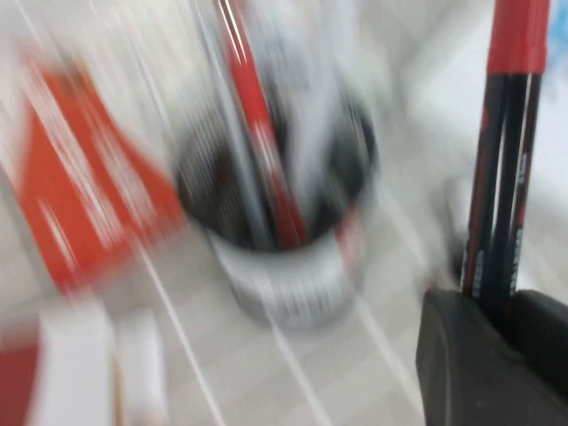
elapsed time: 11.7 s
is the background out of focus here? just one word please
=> yes
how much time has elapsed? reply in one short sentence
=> 11.7 seconds have elapsed.
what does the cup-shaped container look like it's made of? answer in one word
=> metal
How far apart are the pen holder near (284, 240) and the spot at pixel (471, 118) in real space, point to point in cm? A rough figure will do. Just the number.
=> 19
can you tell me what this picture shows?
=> a dark gripper is holding a red and black pen upright, with a blurry mesh cup of pens and a red-orange item on a light surface behind it.
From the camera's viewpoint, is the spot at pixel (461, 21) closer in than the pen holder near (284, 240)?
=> nope
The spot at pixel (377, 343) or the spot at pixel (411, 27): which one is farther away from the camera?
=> spot at pixel (411, 27)
